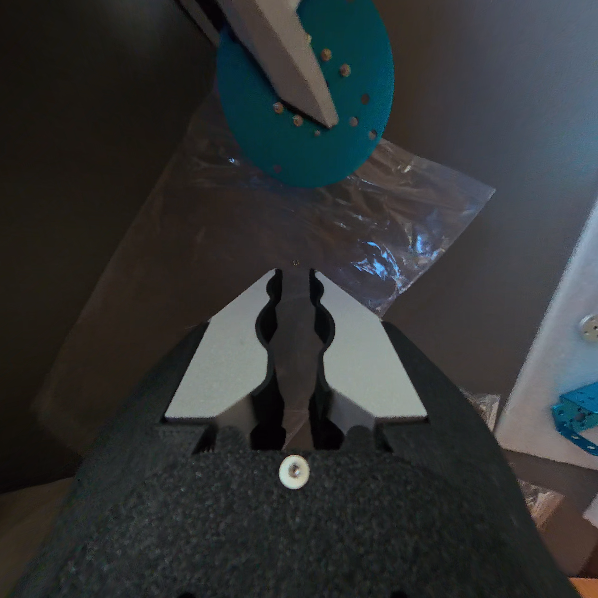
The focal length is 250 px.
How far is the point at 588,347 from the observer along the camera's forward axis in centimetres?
18.6

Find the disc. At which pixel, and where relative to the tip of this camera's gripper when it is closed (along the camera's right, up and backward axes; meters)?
(291,155), offset (-0.003, 0.053, 0.033)

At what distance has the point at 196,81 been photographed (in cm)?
15.2

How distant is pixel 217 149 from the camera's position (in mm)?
159

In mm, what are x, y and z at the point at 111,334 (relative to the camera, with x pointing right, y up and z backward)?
(-132, -25, -176)

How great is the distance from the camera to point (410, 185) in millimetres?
165

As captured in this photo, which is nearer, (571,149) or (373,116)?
(373,116)

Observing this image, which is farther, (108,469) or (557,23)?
(557,23)

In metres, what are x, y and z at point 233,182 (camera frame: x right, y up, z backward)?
(-0.042, 0.076, -0.162)

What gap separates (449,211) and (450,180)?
0.064 ft

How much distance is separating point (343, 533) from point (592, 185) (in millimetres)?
258

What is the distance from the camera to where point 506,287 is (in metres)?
0.181

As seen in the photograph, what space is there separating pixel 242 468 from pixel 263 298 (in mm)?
67

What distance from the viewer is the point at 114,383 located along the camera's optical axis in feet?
0.596

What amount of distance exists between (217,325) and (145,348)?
11.9cm

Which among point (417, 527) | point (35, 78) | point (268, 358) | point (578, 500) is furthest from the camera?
point (578, 500)

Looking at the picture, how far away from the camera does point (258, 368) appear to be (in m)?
0.076

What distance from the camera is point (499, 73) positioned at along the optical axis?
15.6 centimetres

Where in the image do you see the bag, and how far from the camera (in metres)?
[372,233], 0.171 metres
